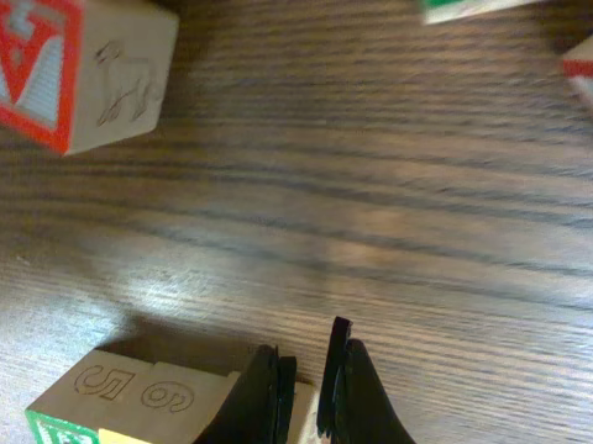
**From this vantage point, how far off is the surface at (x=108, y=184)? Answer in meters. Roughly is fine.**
0.12

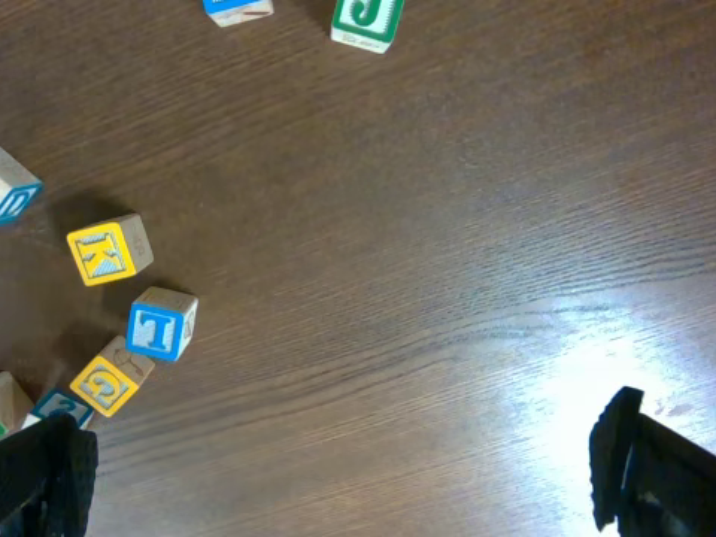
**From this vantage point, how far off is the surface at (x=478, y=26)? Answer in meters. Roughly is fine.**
0.26

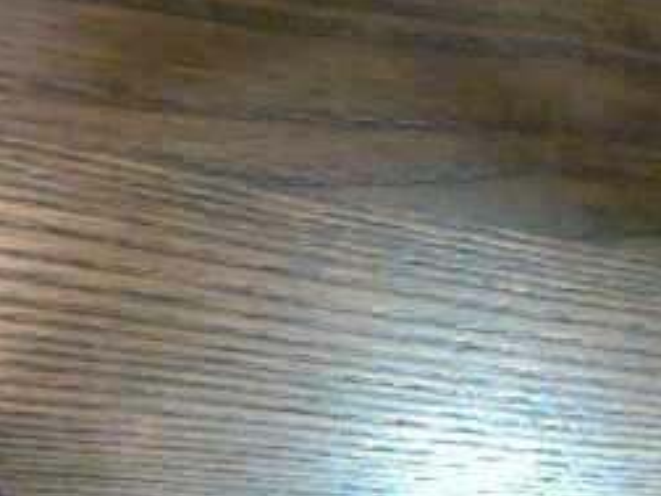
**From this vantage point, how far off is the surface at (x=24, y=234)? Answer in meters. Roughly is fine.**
0.09

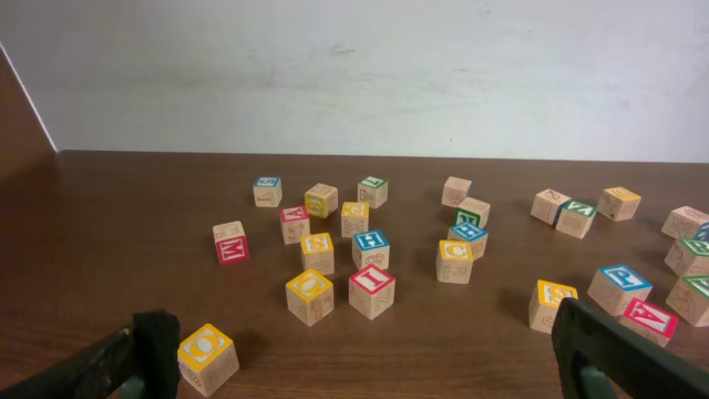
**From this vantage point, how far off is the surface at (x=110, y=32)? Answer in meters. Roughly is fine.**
0.55

